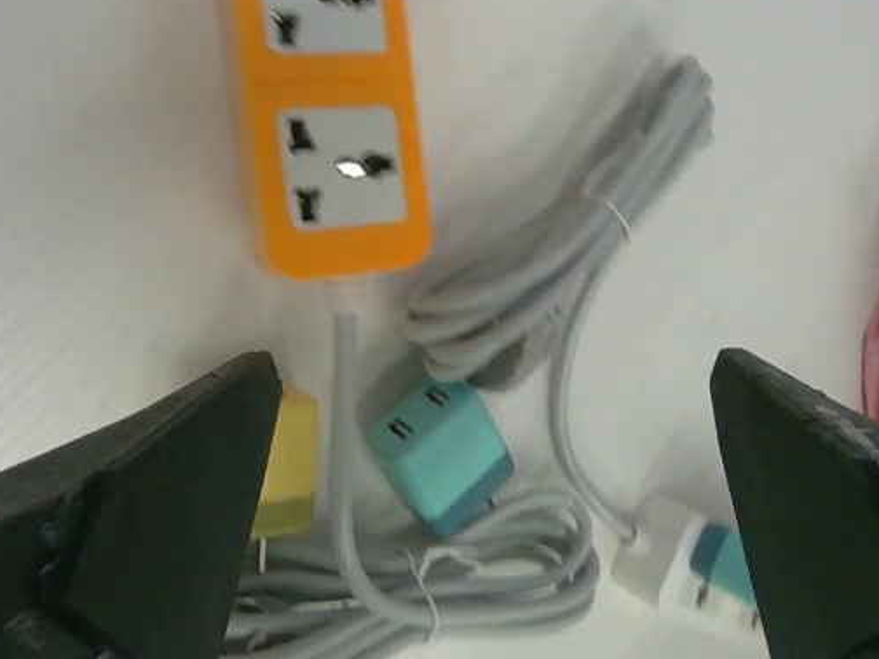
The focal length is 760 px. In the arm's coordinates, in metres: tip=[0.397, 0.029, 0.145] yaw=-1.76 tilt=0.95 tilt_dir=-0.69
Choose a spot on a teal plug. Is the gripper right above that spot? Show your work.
Teal plug: at (438, 447)
Where the gripper would land: (280, 299)
Offset right in the picture ≈ 0.047 m
Offset up in the picture ≈ -0.054 m
Picture right, in the arm's axes = (cos(yaw), sin(yaw)) = (cos(-1.76), sin(-1.76)) = (-0.188, -0.982)
Picture up, in the arm's axes = (-sin(yaw), cos(yaw)) = (0.982, -0.188)
Move = offset right × picture right + offset up × picture up = 0.047 × (-0.188, -0.982) + (-0.054) × (0.982, -0.188) = (-0.062, -0.036) m
New position = tip + move = (0.397, 0.029) + (-0.062, -0.036) = (0.335, -0.007) m
Length of the move = √((-0.062)² + (-0.036)²) = 0.072 m
Lined up (within 0.02 m)? 0.072 ≥ 0.02, so no
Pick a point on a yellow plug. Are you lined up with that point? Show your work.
Yellow plug: at (288, 490)
Where the gripper would land: (280, 299)
Offset right in the picture ≈ -0.007 m
Offset up in the picture ≈ -0.058 m
Picture right, in the arm's axes = (cos(yaw), sin(yaw)) = (cos(-1.76), sin(-1.76)) = (-0.188, -0.982)
Picture up, in the arm's axes = (-sin(yaw), cos(yaw)) = (0.982, -0.188)
Move = offset right × picture right + offset up × picture up = -0.007 × (-0.188, -0.982) + (-0.058) × (0.982, -0.188) = (-0.056, 0.018) m
New position = tip + move = (0.397, 0.029) + (-0.056, 0.018) = (0.341, 0.047) m
Length of the move = √((-0.056)² + 0.018²) = 0.059 m
Lined up (within 0.02 m)? 0.059 ≥ 0.02, so no
